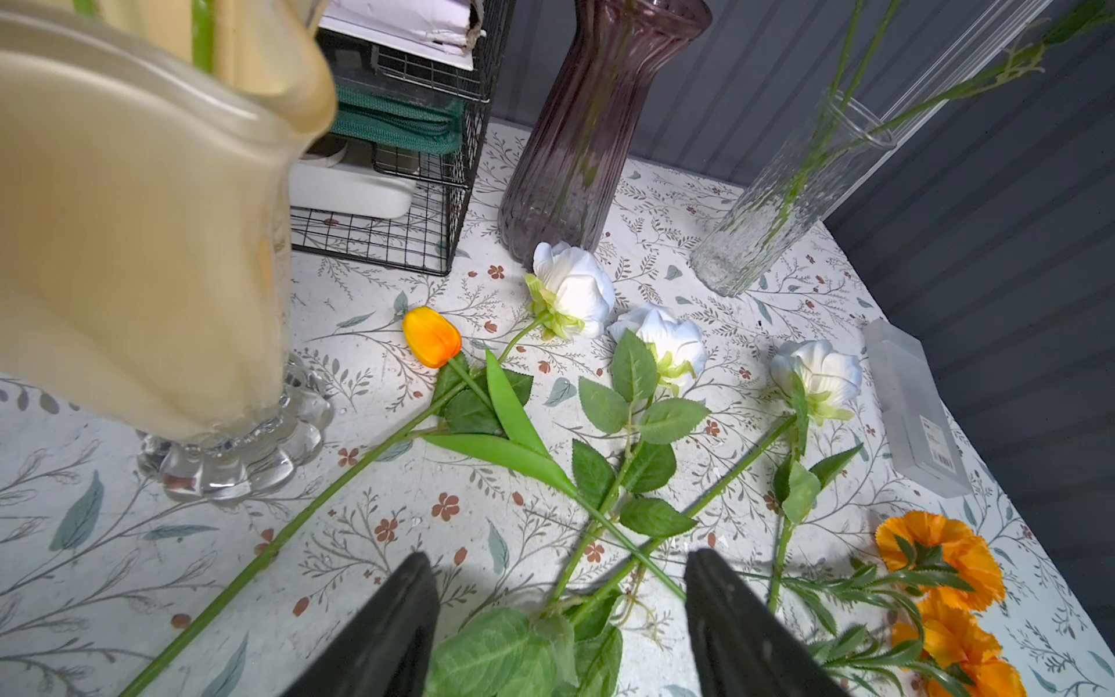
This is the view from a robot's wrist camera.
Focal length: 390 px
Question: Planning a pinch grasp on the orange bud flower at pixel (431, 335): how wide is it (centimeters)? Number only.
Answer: 4.3

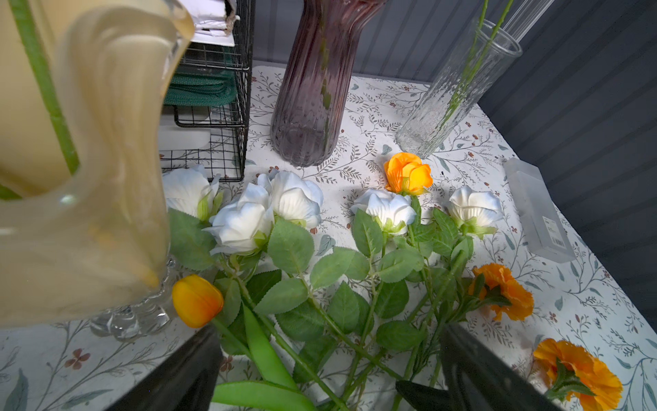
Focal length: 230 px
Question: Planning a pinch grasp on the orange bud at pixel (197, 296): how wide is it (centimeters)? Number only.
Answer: 4.3

